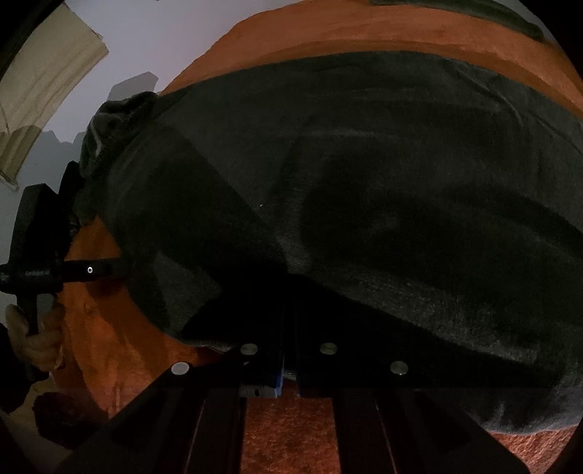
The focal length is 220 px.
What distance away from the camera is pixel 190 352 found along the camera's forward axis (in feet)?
0.457

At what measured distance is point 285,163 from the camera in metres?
0.167

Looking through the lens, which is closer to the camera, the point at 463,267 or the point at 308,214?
the point at 463,267

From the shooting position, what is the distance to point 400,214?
0.410 ft

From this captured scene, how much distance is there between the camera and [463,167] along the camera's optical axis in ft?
0.385

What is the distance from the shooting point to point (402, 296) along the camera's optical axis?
0.365 ft

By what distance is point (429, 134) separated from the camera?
0.446 ft

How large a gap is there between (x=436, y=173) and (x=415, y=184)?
0.020m

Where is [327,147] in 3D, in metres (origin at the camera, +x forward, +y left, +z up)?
(0.158, -0.028, 0.075)

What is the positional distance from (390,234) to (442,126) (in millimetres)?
113

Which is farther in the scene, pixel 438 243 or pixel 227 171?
pixel 227 171

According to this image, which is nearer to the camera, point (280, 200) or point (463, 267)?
point (463, 267)

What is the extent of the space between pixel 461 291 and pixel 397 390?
0.073m

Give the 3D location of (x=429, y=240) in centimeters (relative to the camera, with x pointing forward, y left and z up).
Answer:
(11.3, -8.1, 0.3)

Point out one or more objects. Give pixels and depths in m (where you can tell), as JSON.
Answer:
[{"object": "garment", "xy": [364, 182], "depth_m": 0.140}, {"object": "beige curtain", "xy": [43, 73]}]

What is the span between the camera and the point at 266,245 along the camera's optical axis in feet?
0.484

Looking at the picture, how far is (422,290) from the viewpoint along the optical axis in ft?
0.354

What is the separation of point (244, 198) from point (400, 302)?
0.130 m
